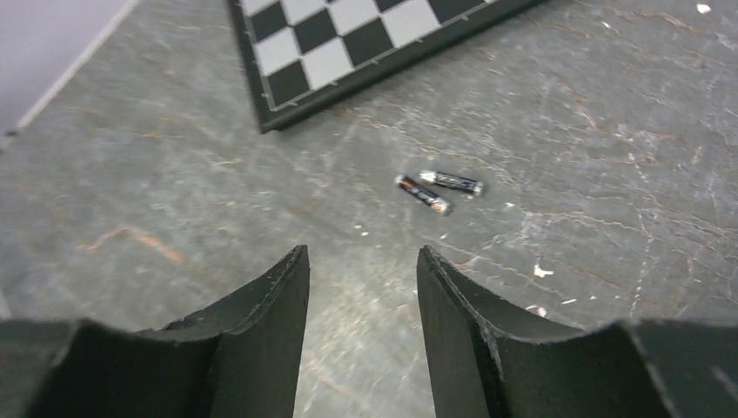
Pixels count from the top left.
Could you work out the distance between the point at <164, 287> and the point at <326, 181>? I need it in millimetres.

Roughly 163 millimetres in a straight line.

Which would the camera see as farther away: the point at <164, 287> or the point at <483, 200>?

It would be the point at <164, 287>.

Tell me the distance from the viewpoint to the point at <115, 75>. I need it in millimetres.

The point at <115, 75> sits about 400 millimetres away.

